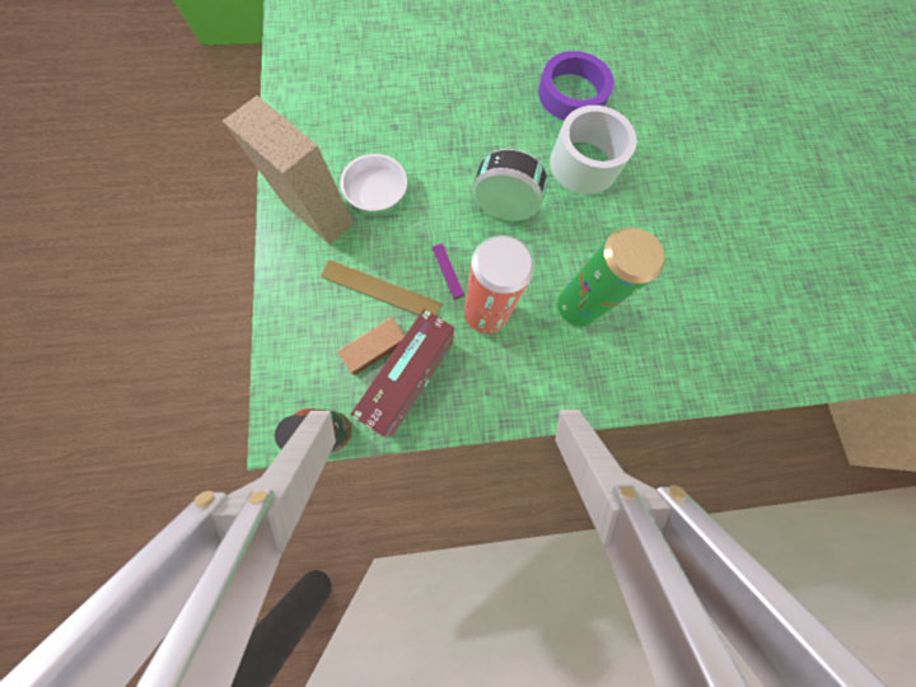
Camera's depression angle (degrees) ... 76
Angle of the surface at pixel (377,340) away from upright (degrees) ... 90
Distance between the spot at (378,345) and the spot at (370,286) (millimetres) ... 80
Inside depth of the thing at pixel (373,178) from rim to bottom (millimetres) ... 15
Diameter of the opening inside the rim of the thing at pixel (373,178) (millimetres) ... 77
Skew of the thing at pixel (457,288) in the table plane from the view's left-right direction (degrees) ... 68
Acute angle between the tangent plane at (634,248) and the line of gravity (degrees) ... 90
